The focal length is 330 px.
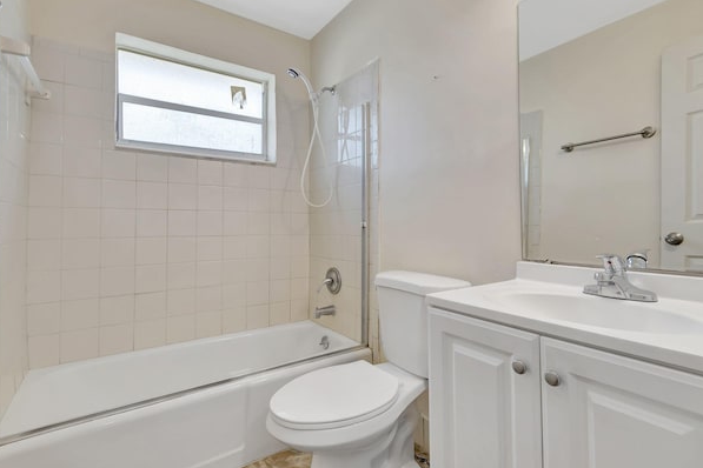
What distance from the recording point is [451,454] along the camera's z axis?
3.09 ft

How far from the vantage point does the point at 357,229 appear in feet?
6.59

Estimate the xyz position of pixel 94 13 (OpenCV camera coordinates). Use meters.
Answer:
(-1.35, -1.16, 1.75)

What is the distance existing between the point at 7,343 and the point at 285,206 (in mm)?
1532

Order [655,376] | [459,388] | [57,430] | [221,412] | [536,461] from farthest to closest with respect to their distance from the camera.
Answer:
[221,412] > [57,430] > [459,388] > [536,461] > [655,376]

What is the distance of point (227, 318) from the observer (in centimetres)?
217

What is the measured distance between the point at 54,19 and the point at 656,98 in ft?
8.33

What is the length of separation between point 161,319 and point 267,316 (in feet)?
2.12

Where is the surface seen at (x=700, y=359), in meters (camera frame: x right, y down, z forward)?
(0.56, 0.20, 0.54)

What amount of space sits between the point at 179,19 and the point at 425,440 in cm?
266

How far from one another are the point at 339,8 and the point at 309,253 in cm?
163

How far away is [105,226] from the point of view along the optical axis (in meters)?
1.81

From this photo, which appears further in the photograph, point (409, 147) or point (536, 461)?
point (409, 147)

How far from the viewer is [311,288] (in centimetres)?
248

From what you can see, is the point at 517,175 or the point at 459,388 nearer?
the point at 459,388

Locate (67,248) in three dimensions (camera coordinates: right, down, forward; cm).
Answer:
(-146, 8, 172)

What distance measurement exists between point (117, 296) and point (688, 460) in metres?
2.26

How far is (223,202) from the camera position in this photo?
84.6 inches

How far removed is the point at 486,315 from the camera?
0.83 metres

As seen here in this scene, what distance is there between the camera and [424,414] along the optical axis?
5.25 ft

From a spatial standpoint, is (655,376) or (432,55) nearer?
(655,376)

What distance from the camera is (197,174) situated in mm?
2060

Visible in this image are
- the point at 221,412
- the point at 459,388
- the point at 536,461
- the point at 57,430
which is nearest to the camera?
the point at 536,461
